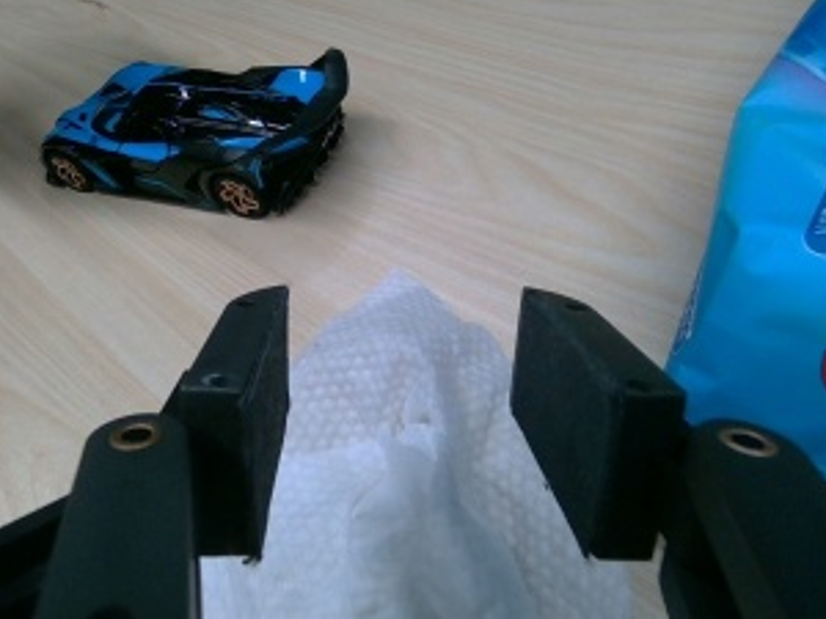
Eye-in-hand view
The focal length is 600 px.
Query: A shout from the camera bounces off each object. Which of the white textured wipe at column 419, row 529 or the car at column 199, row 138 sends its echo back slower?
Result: The car.
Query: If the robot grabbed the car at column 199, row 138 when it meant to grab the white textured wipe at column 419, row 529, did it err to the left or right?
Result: Left.
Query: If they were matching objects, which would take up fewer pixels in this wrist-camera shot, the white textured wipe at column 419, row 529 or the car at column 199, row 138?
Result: The car.
